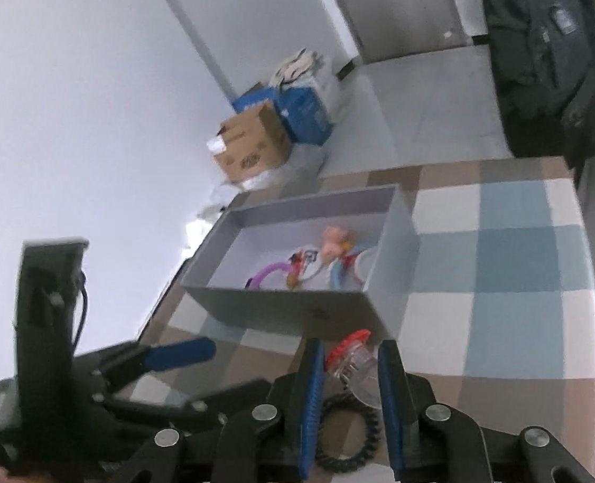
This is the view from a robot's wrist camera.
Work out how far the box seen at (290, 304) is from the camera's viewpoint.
0.215 m

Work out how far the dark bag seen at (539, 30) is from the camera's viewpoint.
0.244 m

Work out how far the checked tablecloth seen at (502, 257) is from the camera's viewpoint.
0.206 m

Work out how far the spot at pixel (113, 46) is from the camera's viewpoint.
0.911 m

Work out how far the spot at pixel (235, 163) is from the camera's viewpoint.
1.265 m

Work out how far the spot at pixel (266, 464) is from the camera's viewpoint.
0.062 m

